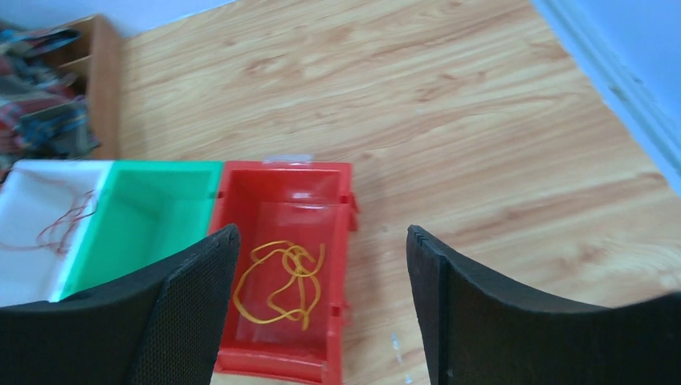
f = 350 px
fingertip-to-green plastic bin located at (149, 220) distance: 30.7 centimeters.
forward TCP travel left to the white bin located at (36, 200): 15.1 centimeters.
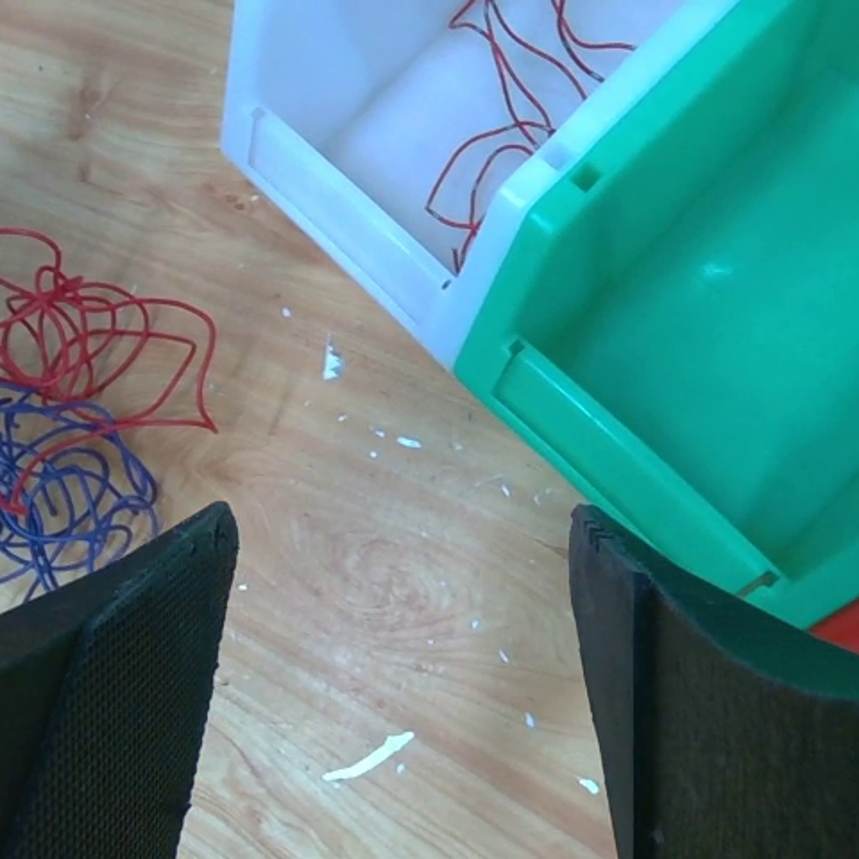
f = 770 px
fingertip-to-white bin located at (360, 85) distance: 20.4 centimeters.
forward TCP travel left to the green plastic bin located at (856, 255): 12.4 centimeters.
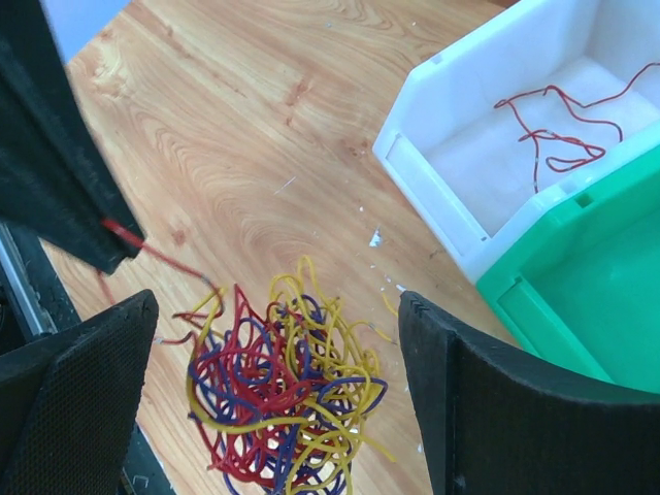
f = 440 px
fingertip-to-green plastic bin located at (607, 289) distance: 22.0 centimeters.
forward TCP travel left to the white plastic bin located at (578, 45): 22.6 centimeters.
